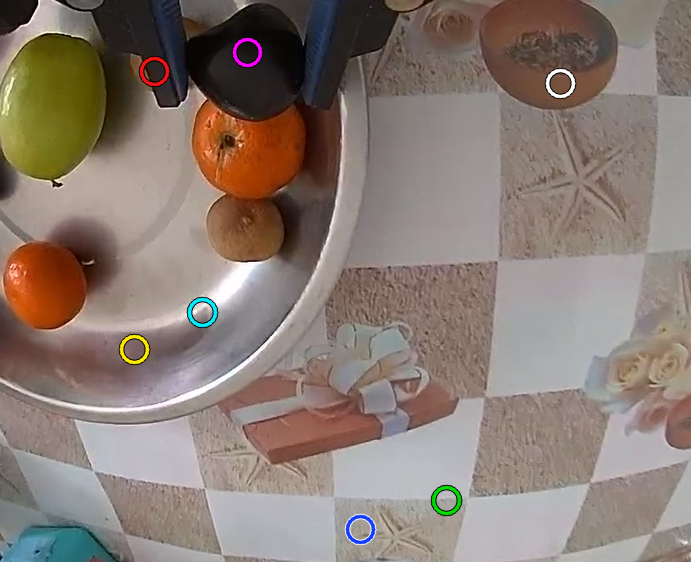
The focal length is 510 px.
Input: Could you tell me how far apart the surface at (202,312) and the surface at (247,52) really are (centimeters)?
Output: 11.3cm
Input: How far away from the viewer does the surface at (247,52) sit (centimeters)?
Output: 10.3cm
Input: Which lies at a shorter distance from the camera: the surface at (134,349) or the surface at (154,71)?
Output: the surface at (154,71)
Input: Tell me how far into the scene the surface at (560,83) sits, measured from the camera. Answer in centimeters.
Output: 15.7cm
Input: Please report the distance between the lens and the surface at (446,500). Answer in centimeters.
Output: 23.4cm
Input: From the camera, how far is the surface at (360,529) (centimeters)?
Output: 24.6cm
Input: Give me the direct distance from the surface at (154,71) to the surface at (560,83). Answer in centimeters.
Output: 13.4cm
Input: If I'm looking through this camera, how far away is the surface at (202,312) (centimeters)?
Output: 19.1cm
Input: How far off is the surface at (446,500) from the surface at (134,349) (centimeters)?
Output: 16.3cm
